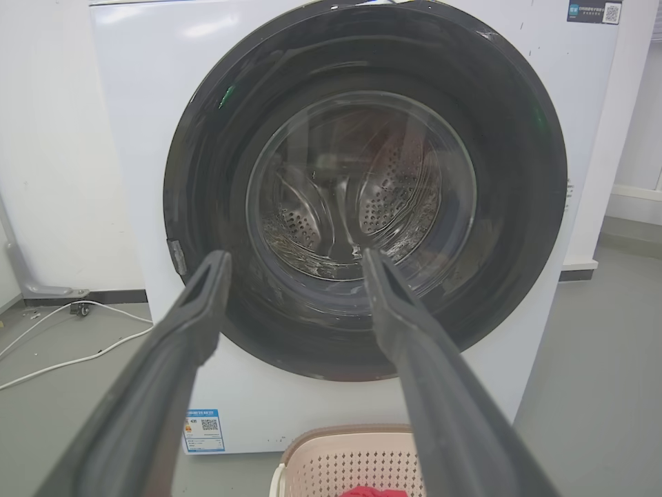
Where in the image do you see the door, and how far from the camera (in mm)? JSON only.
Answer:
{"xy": [196, 192], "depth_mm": 391}

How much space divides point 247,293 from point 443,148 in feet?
1.053

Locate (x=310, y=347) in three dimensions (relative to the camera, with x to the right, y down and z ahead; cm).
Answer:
(-3.1, 14.4, 49.8)

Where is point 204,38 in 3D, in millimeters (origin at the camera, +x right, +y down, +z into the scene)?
(-138, -230, 350)

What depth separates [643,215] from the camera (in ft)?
4.965

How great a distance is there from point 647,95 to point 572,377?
120.8 centimetres

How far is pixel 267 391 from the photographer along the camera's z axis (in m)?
0.563

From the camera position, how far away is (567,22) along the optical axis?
38.6 centimetres

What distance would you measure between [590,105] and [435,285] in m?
0.294

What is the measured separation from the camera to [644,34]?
38.27 inches

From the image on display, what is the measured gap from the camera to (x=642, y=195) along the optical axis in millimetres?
1495

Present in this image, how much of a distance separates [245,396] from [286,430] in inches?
4.26

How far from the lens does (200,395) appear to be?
0.553m

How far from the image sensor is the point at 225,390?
55.5 centimetres

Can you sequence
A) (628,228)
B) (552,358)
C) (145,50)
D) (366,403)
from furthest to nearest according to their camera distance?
(628,228) > (552,358) > (366,403) > (145,50)

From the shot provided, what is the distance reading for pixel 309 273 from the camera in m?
0.537

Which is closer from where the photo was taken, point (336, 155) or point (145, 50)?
point (145, 50)

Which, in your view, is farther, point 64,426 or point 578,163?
point 64,426
